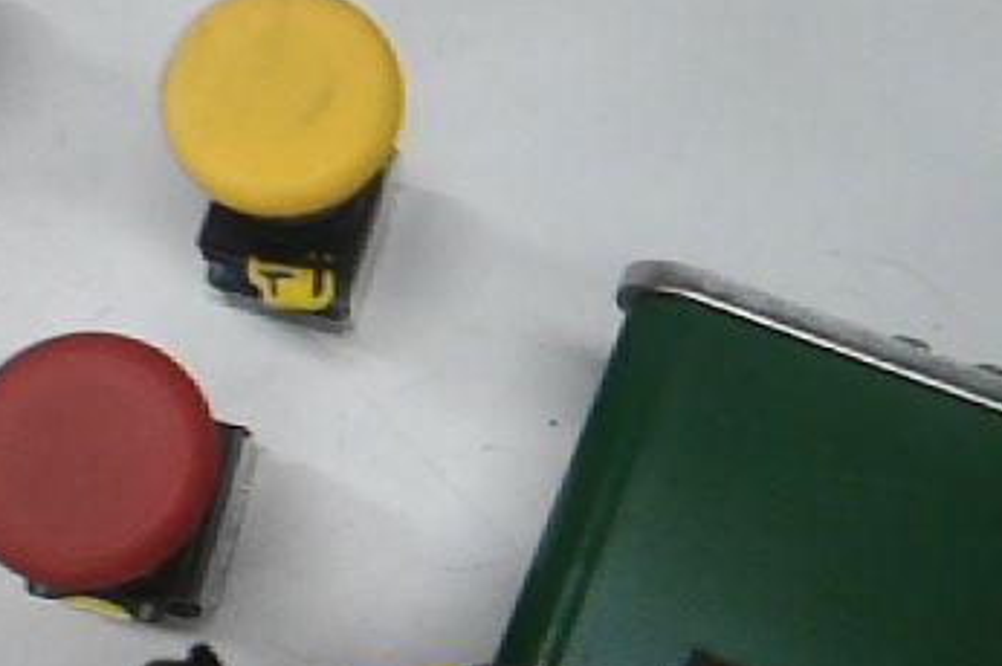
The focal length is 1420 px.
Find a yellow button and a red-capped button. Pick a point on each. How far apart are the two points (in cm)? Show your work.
Yellow button: at (282, 82), depth ≈ 22.1 cm
Red-capped button: at (88, 444), depth ≈ 20.8 cm
Offset across the image ≈ 6.2 cm
Depth offset = 22.1 − 20.8 = 1.3 cm
Total distance = √(offset across the image² + depth offset²) = √(6.2² + 1.3²) = 6.3 cm
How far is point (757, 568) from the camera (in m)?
0.212
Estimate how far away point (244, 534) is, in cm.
28.2
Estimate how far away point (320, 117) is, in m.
0.220
